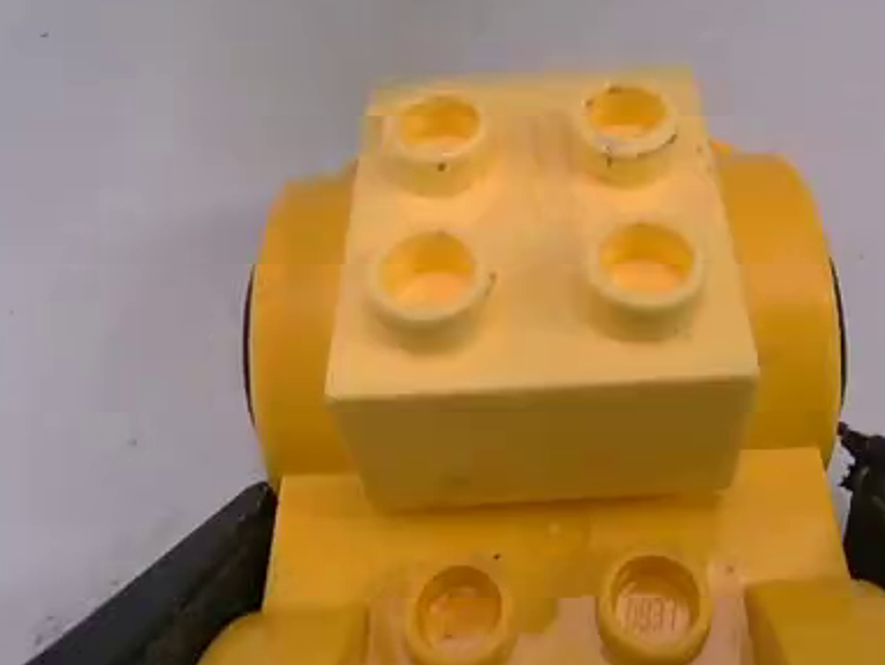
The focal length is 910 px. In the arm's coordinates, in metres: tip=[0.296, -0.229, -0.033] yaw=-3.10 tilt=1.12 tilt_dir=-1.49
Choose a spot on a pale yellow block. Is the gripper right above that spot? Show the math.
Pale yellow block: pixel (540, 434)
Where the gripper would land: (568, 527)
Gap right in the picture ≈ 0.000 m
Gap up in the picture ≈ -0.003 m
Picture right, in the arm's axes = (cos(yaw), sin(yaw)) = (cos(-3.10), sin(-3.10)) = (-0.999, -0.042)
Picture up, in the arm's axes = (-sin(yaw), cos(yaw)) = (0.042, -0.999)
Move = gap right * picture right + gap up * picture up = 0.000 * (-0.999, -0.042) + (-0.003) * (0.042, -0.999) = (0.000, 0.003) m
Goal = tip + move = (0.296, -0.229) + (0.000, 0.003) = (0.296, -0.226) m
Distance to move = sqrt(0.000^2 + 0.003^2) = 0.003 m
Lined up (within 0.02 m)? 0.003 < 0.02, so yes
